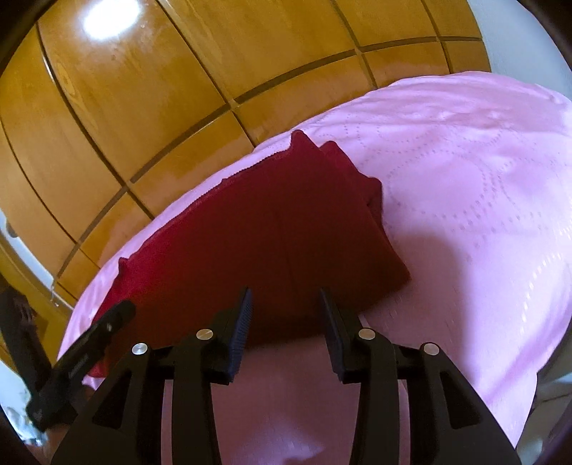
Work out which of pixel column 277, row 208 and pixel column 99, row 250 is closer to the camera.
Pixel column 277, row 208
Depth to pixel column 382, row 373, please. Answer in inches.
2.2 inches
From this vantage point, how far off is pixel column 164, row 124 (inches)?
18.2 inches
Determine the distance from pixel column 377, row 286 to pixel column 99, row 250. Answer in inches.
34.3 inches
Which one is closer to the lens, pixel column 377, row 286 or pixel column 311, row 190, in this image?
Pixel column 377, row 286
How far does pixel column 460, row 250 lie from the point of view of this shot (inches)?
4.3 inches
